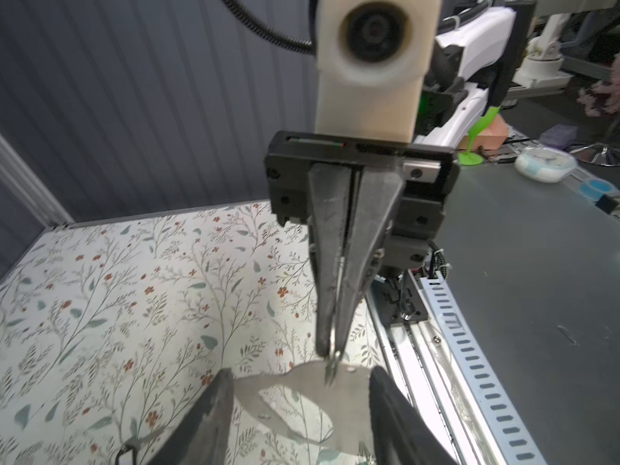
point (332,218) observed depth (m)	0.118
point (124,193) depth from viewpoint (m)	0.658
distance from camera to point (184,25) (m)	0.458
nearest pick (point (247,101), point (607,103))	point (247,101)
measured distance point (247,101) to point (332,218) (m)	0.524
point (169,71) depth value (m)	0.499
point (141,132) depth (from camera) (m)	0.565
